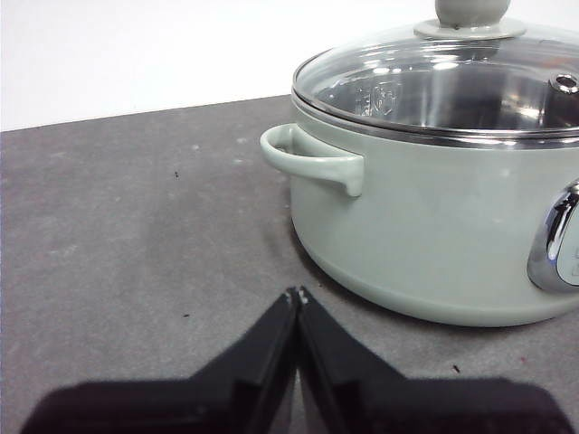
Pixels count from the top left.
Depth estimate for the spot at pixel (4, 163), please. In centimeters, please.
About 57.4 cm from the camera.
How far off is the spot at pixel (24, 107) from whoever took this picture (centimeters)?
Depth: 69.4 cm.
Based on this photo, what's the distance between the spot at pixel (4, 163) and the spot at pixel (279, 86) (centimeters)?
Approximately 47.0 cm.
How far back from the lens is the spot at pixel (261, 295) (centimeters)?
I'd estimate 31.3 cm.
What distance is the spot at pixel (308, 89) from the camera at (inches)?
That's 11.5 in.
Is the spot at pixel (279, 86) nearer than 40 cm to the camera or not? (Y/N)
N
